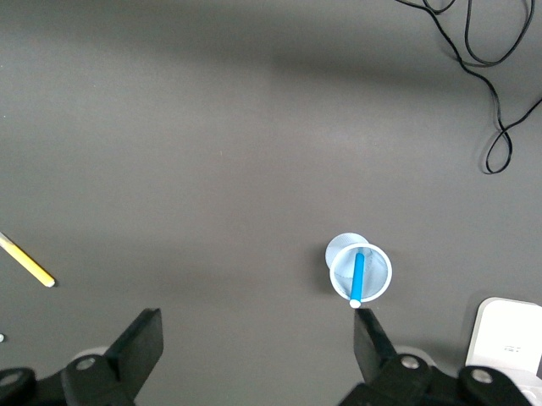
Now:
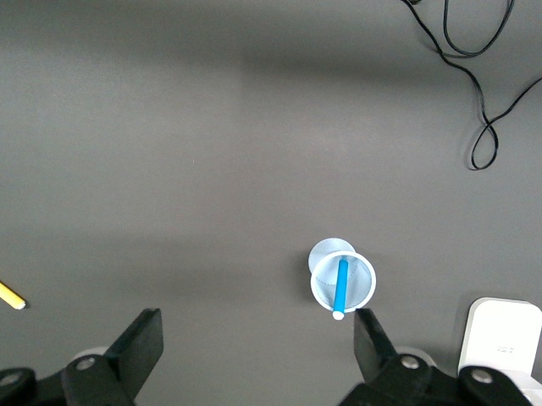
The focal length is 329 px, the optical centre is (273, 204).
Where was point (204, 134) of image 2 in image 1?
[233, 128]
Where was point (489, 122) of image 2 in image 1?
[505, 128]
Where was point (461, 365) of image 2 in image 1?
[466, 364]
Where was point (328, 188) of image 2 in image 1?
[347, 185]
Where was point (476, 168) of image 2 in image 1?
[490, 172]
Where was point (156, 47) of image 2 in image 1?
[192, 45]
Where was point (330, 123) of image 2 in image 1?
[353, 124]
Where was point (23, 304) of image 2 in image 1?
[52, 282]
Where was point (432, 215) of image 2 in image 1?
[446, 215]
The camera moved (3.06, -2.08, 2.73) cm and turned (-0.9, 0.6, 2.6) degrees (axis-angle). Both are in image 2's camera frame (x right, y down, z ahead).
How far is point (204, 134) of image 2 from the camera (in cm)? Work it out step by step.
In image 1: (233, 128)
Lens distortion: small
Without the rotation = (233, 128) rotated by (0.9, -0.6, -2.6) degrees = (226, 124)
Parallax in x = 226 - 204 = 22 px
Pixels from centre = 226 - 273 = -47 px
Depth = (focal length · move right - pixels from centre · move ahead) / parallax = (329 · 3.06 - (-47) · 2.73) / 22 = (1006.74 - (-128.31)) / 22 = 1135.05 / 22 = 51.6 cm
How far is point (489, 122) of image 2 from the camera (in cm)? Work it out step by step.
In image 1: (505, 128)
Lens distortion: small
Without the rotation = (505, 128) rotated by (0.9, -0.6, -2.6) degrees = (497, 113)
Parallax in y = 113 - 122 = -9 px, too small to triangulate
Depth by eye ≈ 52.0 cm
